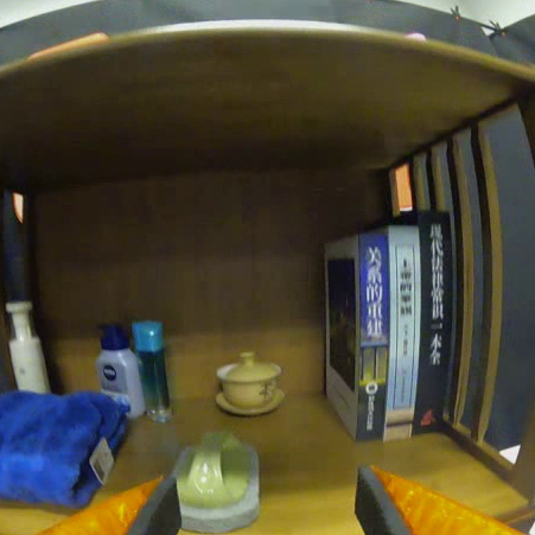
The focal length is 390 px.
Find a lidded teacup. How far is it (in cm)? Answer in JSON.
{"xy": [249, 381], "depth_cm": 49.4}
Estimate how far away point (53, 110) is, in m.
0.255
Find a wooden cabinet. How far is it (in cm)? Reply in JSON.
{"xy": [204, 108], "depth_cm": 30.6}
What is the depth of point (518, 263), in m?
0.841
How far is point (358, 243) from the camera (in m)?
0.378
